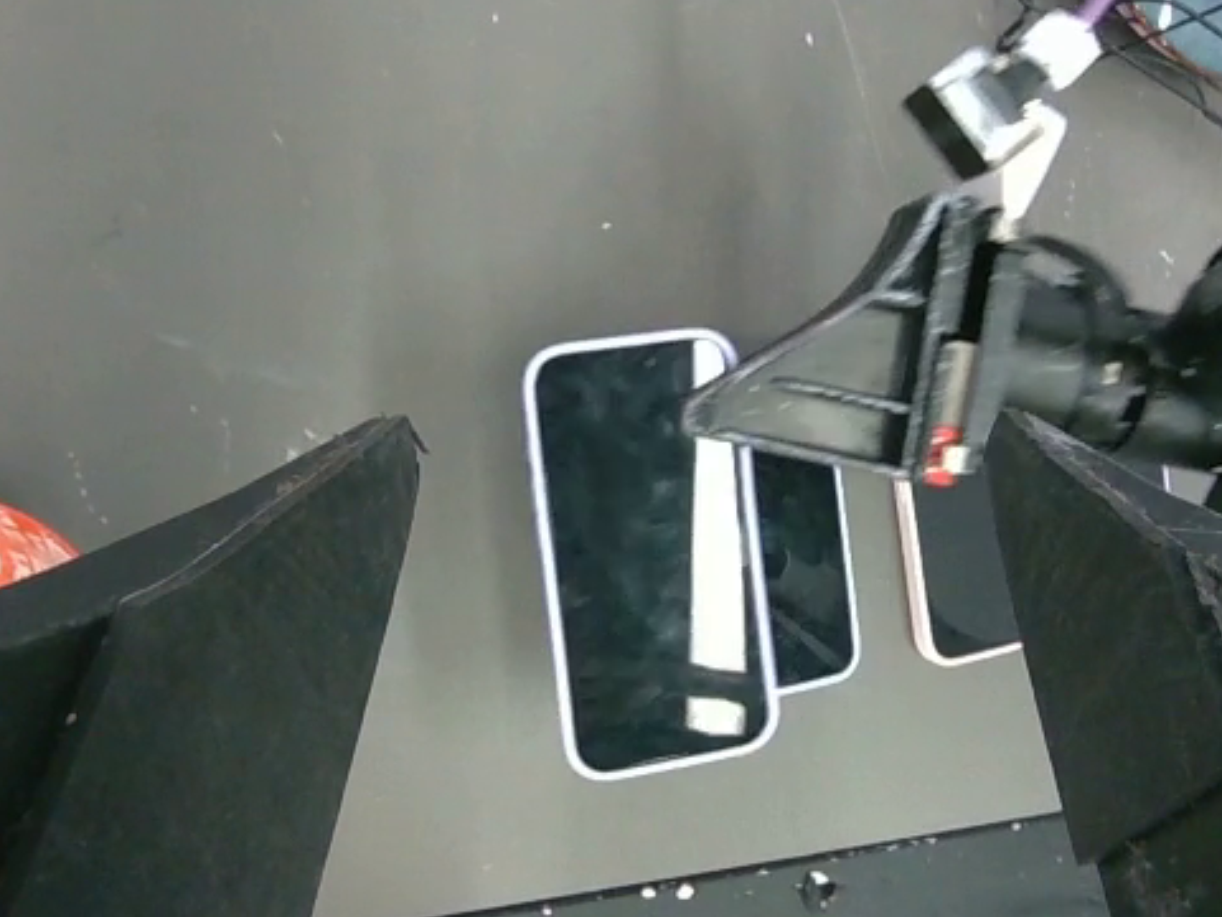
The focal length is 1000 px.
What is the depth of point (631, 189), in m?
0.465
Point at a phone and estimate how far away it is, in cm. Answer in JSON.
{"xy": [646, 519], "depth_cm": 40.6}
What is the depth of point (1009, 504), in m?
0.138
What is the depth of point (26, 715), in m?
0.065
